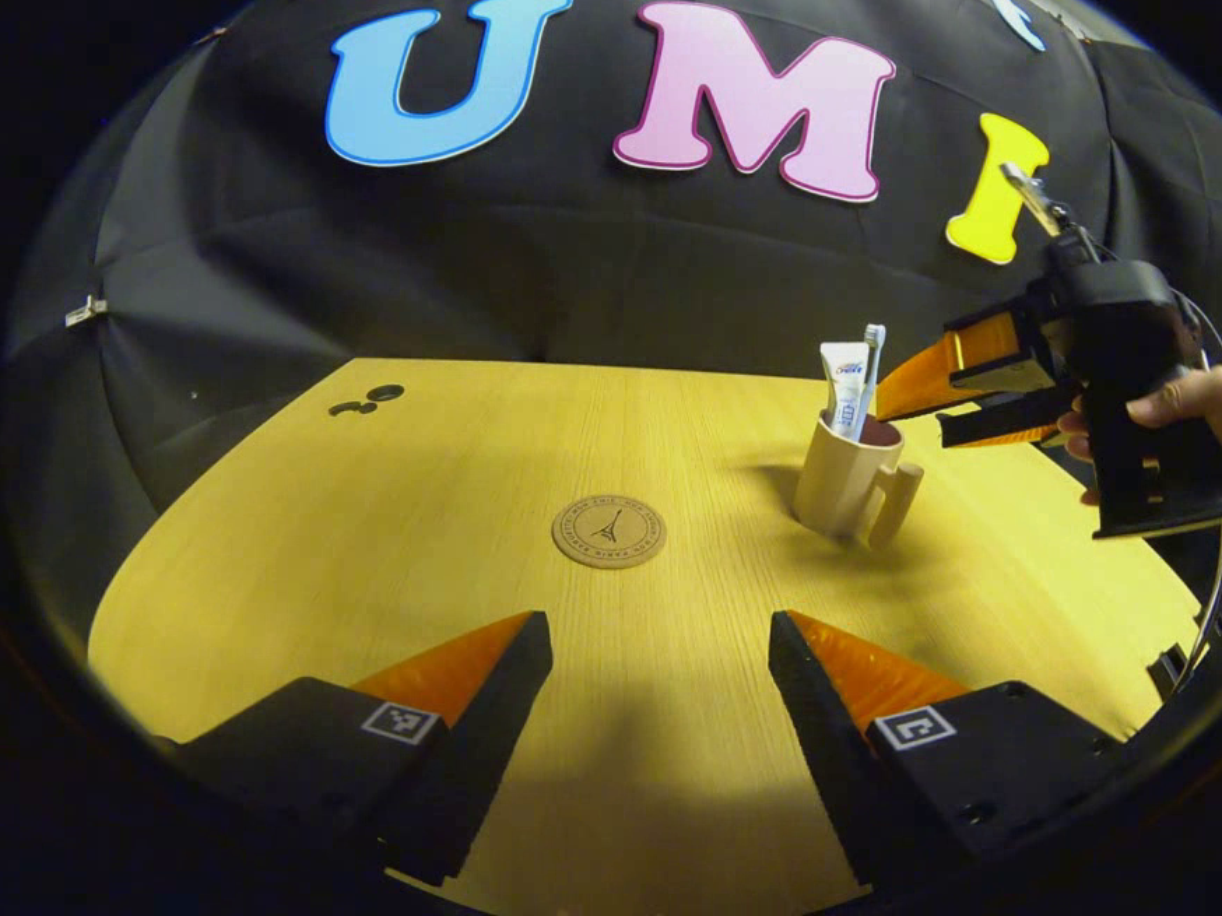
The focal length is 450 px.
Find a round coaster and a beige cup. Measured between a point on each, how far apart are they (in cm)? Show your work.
Round coaster: pixel (608, 526), depth ≈ 32.9 cm
Beige cup: pixel (852, 470), depth ≈ 32.6 cm
Offset in the image plane ≈ 19.4 cm
Depth offset = 32.9 − 32.6 = 0.3 cm
Straight-line distance = √(offset in the image plane² + depth offset²) = √(19.4² + 0.3²) = 19.4 cm
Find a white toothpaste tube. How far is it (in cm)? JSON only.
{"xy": [845, 354], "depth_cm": 33.5}
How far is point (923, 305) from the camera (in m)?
0.600
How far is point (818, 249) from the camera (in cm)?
54.7
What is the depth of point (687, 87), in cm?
39.3
